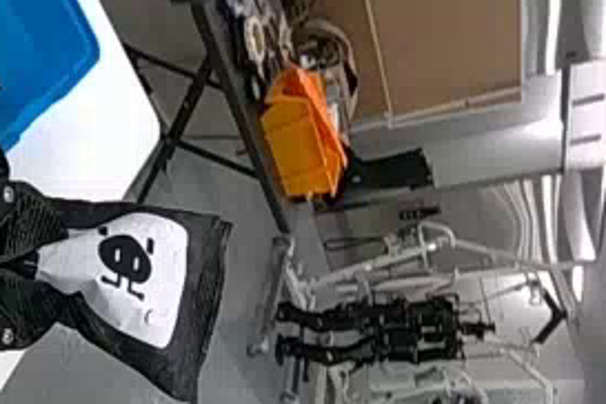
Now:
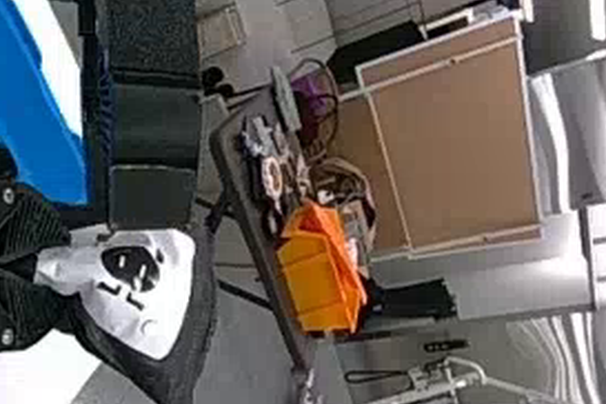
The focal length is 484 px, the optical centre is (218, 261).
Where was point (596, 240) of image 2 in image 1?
[574, 102]
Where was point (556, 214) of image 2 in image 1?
[539, 75]
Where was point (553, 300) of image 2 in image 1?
[526, 165]
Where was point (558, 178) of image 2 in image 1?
[547, 36]
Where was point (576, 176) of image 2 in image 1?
[565, 33]
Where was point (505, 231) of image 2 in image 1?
[485, 95]
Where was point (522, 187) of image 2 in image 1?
[507, 47]
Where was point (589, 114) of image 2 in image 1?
out of view
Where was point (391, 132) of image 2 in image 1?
out of view
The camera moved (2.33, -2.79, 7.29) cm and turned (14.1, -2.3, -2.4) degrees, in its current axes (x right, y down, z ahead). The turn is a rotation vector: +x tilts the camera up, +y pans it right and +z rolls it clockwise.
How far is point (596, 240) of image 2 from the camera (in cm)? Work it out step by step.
In image 1: (574, 102)
Lens distortion: small
Without the rotation = (574, 102) rotated by (-14.1, 2.3, 2.4) degrees = (592, 239)
Disparity in x = 592 − 596 = -4 px, too small to triangulate
Depth by eye ≈ 397.2 cm
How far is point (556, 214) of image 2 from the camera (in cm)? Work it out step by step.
In image 1: (539, 75)
Lens distortion: small
Without the rotation = (539, 75) rotated by (-14.1, 2.3, 2.4) degrees = (553, 212)
Disparity in x = 553 − 556 = -3 px, too small to triangulate
Depth by eye ≈ 405.6 cm
